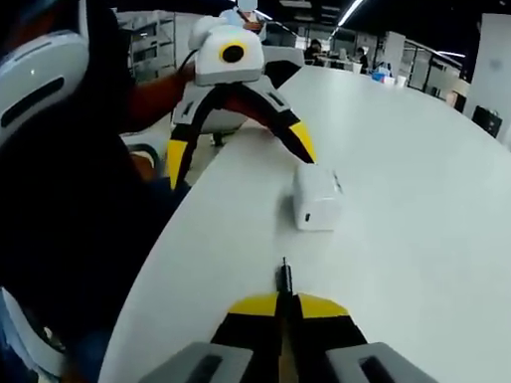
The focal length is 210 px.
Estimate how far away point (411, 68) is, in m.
4.644
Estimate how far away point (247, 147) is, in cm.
27.3
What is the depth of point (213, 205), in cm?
18.7
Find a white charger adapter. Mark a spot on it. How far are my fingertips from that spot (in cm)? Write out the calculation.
Where the fingertips would meet: at (304, 292), depth: about 12.8 cm
White charger adapter: at (317, 185), depth: about 16.0 cm
Forward = object depth - fingertip depth = 16.0 - 12.8 = 3.2 cm
Right of the fingertips: about 1.2 cm
Down from the fingertips: about -7.1 cm
Total distance = sqrt(forward^2 + right^2 + down^2) = sqrt(3.2^2 + 1.2^2 + (-7.1)^2) = 7.9 cm
